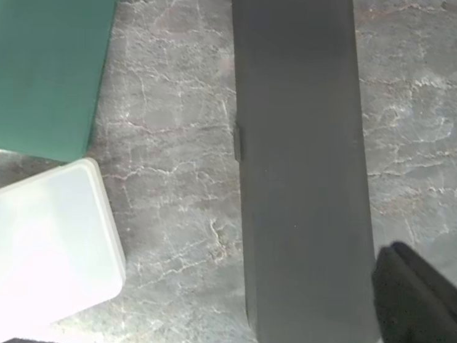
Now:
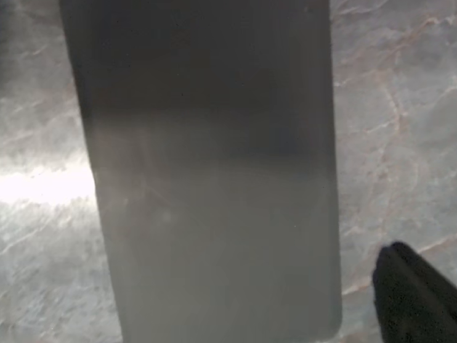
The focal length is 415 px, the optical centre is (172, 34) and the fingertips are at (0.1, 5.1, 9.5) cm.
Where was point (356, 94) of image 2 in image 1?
[390, 221]
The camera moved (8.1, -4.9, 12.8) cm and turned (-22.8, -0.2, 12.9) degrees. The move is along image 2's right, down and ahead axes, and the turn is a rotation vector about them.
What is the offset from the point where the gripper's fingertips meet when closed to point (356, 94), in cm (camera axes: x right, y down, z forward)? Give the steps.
In image 1: (390, 221)
Lens distortion: small, but non-square pixels can throw off triangulation
Estimated depth ≈ 13.8 cm
Right of the camera ≈ 6.1 cm
Down from the camera ≈ 1.8 cm
Offset = (right, down, depth) - fingertips = (6.1, 1.8, 13.8) - (0.1, 5.1, 9.5) = (6.0, -3.3, 4.3) cm
Would the fingertips close on that exact spot? no
